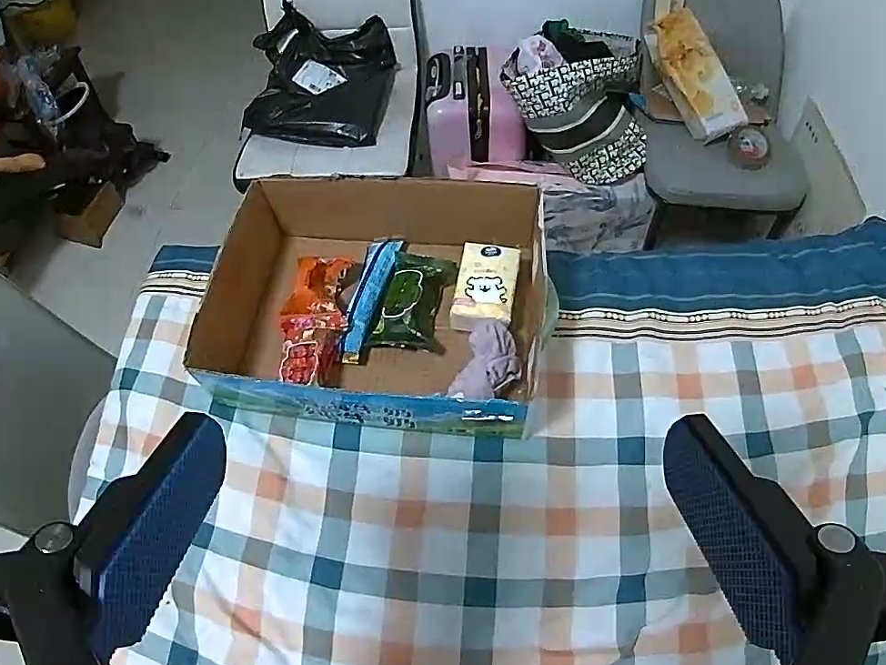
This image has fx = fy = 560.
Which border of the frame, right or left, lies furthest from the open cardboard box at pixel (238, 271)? Right.
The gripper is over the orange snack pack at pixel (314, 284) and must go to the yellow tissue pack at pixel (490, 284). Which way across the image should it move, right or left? Right.
